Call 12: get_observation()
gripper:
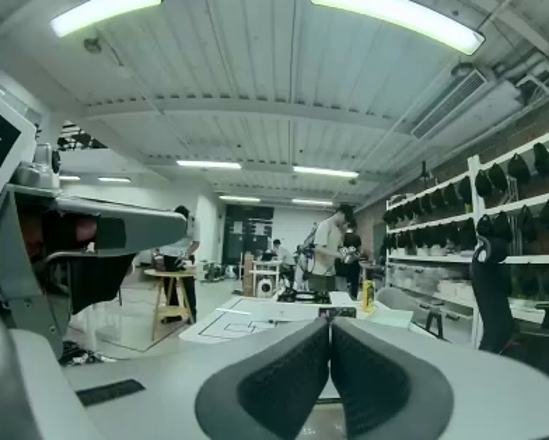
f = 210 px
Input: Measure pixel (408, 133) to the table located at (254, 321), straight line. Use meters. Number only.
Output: 3.11
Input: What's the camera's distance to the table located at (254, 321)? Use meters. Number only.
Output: 0.81
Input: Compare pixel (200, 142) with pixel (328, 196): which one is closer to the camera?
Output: pixel (200, 142)
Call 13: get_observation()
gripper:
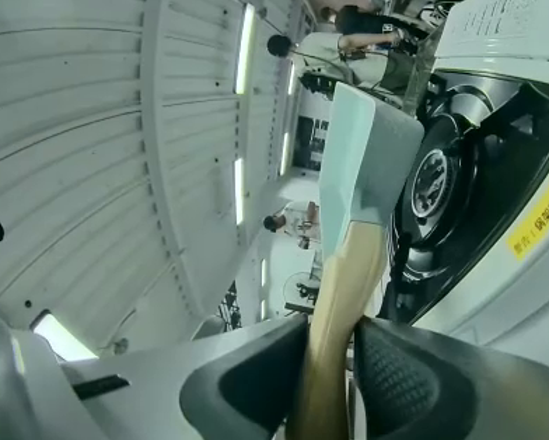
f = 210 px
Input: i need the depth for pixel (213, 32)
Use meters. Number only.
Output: 2.39
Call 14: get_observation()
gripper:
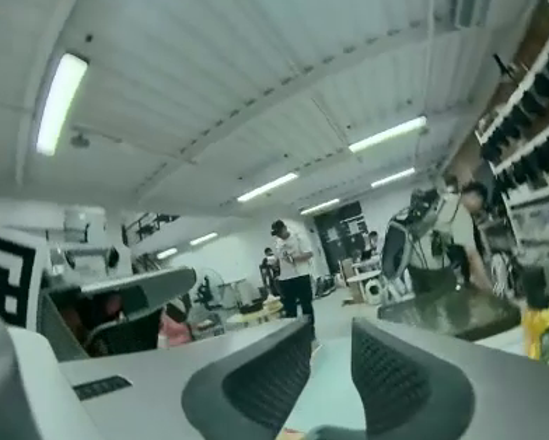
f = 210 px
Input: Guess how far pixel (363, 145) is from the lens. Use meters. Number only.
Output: 2.94
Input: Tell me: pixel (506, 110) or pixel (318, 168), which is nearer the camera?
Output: pixel (506, 110)
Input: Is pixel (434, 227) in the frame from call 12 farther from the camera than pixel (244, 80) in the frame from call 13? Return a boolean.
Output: False
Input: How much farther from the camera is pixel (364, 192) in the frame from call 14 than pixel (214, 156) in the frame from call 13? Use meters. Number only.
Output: 1.17
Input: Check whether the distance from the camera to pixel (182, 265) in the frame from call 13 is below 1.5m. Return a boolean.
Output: False
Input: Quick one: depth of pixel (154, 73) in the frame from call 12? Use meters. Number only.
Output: 2.31
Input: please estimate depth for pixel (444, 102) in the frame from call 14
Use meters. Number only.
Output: 2.66
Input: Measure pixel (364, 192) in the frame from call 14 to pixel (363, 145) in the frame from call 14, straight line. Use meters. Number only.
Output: 2.06
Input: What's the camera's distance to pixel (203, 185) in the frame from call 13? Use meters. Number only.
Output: 3.53
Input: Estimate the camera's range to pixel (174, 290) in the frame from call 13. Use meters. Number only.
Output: 3.31
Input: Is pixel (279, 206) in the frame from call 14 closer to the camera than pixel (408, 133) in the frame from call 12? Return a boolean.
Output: False
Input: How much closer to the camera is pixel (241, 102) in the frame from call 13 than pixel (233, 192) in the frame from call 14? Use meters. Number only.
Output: 1.22
